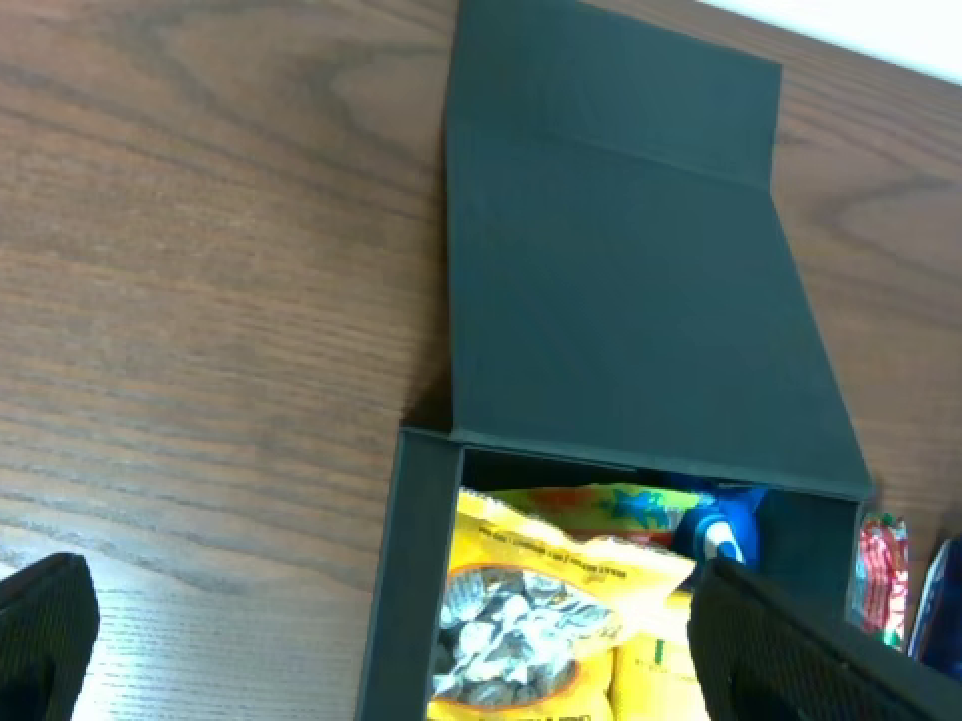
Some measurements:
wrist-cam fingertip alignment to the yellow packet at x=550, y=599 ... Right: 68 millimeters / down: 137 millimeters
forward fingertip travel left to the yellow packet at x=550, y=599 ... 130 millimeters
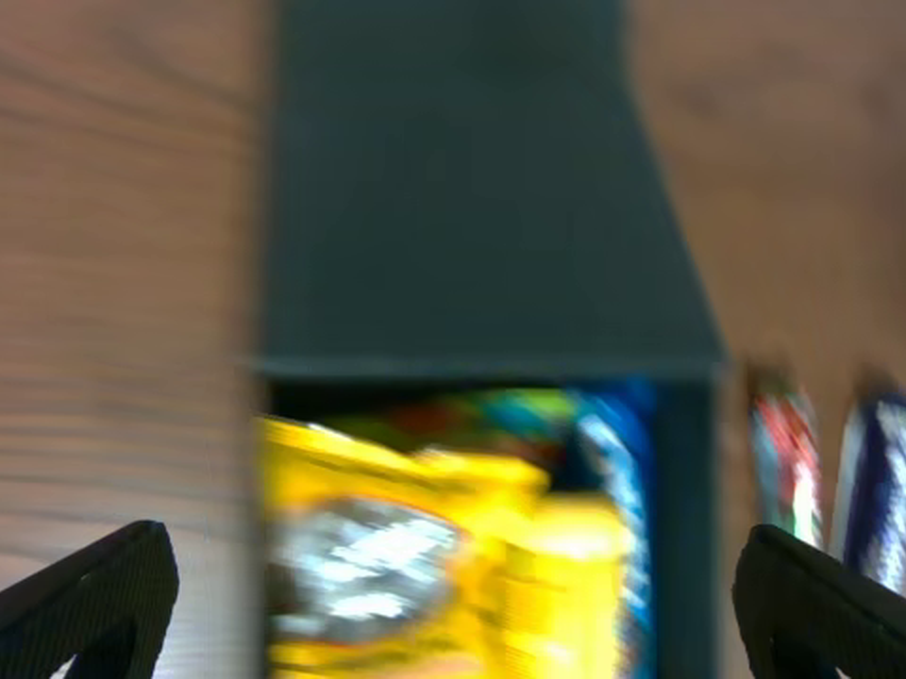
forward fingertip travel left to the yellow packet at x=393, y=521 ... 116 millimeters
